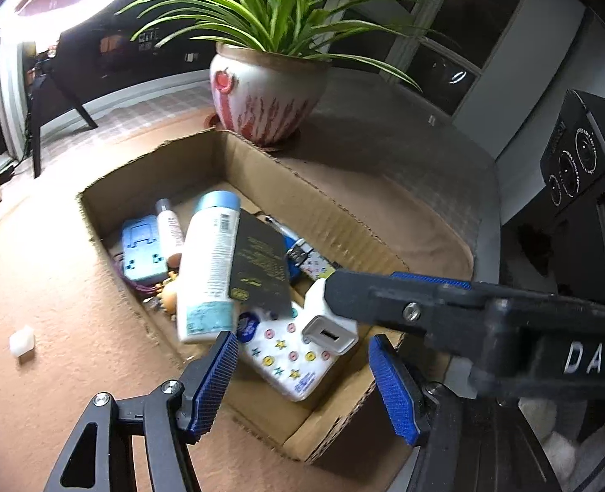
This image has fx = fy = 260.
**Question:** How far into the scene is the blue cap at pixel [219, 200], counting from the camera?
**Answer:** about 22.0 cm

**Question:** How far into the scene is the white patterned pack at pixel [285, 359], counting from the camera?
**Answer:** about 15.6 cm

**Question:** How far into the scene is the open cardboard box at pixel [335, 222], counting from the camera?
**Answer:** about 22.9 cm

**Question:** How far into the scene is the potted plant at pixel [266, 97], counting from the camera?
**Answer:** about 26.6 cm

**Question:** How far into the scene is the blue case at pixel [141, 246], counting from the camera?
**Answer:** about 19.4 cm

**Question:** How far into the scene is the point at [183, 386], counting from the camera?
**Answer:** about 7.0 cm

